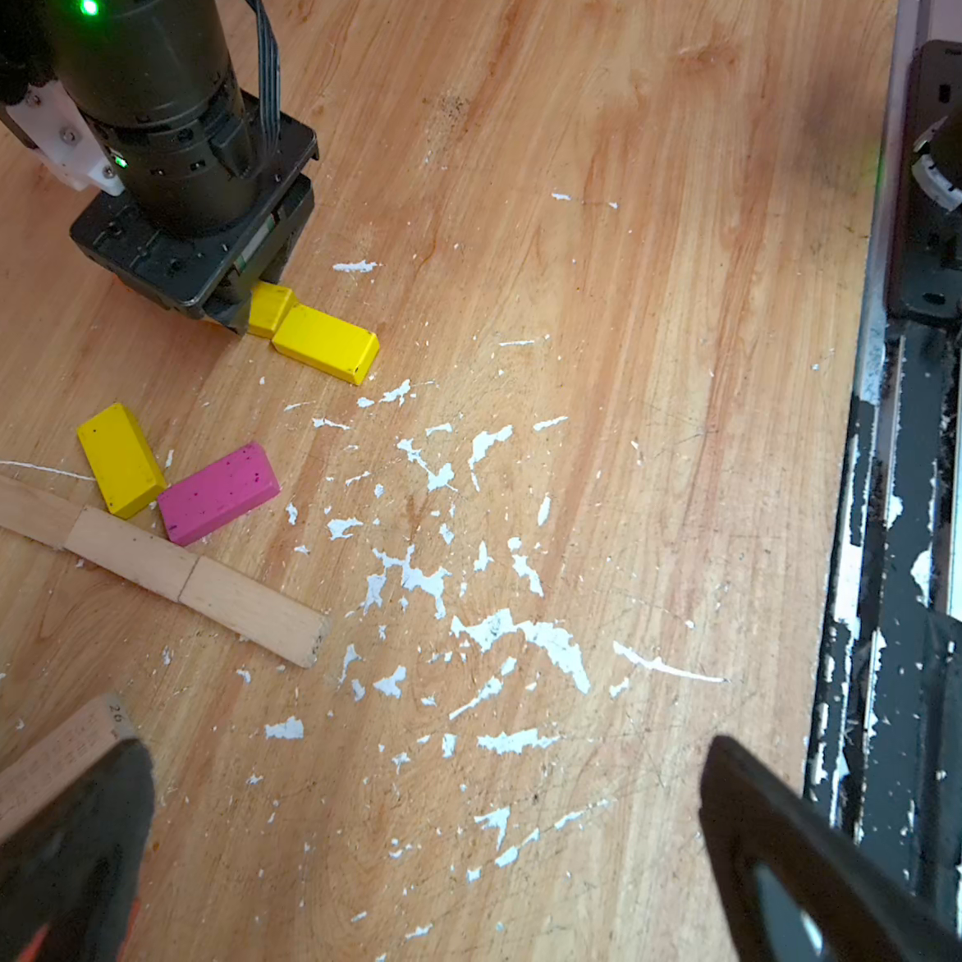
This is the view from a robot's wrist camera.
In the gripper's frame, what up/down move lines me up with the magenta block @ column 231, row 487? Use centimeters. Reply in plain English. For the arm to point straight at the magenta block @ column 231, row 487, its up/down shift in the gripper's own frame is 6.3 cm down.
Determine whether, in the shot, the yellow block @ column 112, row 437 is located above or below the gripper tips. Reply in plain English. In the shot, the yellow block @ column 112, row 437 is above the gripper tips.
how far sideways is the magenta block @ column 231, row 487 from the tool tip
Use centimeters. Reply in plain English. Taken left-right from the claw, the magenta block @ column 231, row 487 is located 10.5 cm left.
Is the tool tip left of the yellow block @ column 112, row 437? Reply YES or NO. NO.
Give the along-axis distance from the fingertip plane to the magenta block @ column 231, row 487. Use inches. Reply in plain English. For the fingertips to be even with the magenta block @ column 231, row 487, the arm must advance 7.8 in.
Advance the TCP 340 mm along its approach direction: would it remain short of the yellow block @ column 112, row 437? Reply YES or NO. NO.
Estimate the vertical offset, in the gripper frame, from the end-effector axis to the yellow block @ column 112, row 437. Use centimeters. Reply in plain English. The gripper's vertical error to the yellow block @ column 112, row 437, expressed in its own frame, is 4.9 cm down.
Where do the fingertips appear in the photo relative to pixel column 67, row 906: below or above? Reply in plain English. In the photo, the fingertips are above pixel column 67, row 906.
